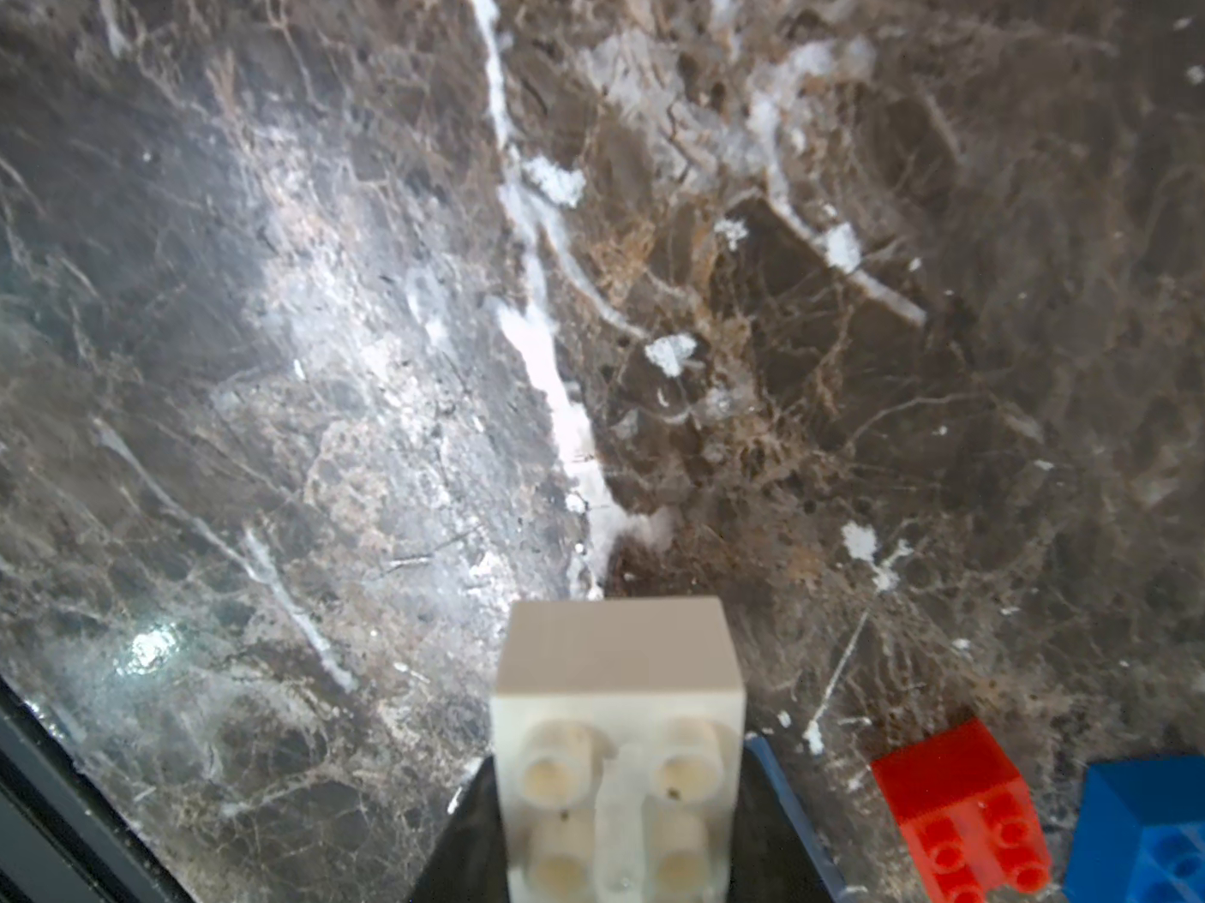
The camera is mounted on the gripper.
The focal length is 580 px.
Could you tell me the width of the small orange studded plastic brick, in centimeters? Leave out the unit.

3.1

